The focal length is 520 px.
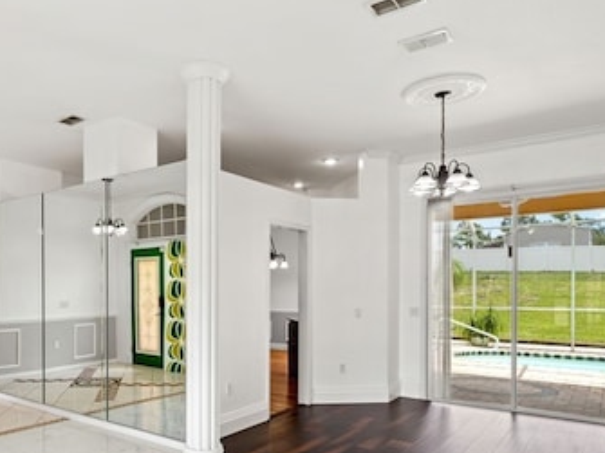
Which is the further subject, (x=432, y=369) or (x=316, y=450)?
(x=432, y=369)

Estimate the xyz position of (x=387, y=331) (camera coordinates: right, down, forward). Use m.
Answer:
(0.97, 1.28, 6.44)

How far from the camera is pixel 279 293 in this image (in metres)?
11.6

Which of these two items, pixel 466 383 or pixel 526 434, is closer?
pixel 526 434

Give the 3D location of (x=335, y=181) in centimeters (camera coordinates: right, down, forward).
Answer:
(43, -67, 857)

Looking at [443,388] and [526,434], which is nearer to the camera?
[526,434]

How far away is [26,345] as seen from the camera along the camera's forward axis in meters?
5.37

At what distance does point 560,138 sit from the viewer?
20.8ft

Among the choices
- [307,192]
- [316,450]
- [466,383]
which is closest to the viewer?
[316,450]

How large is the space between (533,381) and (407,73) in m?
4.00

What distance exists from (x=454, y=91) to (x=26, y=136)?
13.5 feet

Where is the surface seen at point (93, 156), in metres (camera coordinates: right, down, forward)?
(-2.09, -0.71, 4.97)

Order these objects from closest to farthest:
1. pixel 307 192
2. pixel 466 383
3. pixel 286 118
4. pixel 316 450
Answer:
pixel 316 450 → pixel 286 118 → pixel 466 383 → pixel 307 192

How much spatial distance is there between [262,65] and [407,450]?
11.0 ft

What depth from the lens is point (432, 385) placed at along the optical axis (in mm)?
6645

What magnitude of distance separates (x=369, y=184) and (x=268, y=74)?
2.83 meters

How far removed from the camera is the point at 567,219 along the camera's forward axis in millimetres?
6387

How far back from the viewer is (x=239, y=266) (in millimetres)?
4971

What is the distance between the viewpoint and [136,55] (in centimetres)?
364

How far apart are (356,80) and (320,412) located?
3.44 meters

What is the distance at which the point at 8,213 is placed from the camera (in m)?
5.65

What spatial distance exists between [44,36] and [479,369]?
578 centimetres

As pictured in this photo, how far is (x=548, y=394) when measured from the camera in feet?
20.7
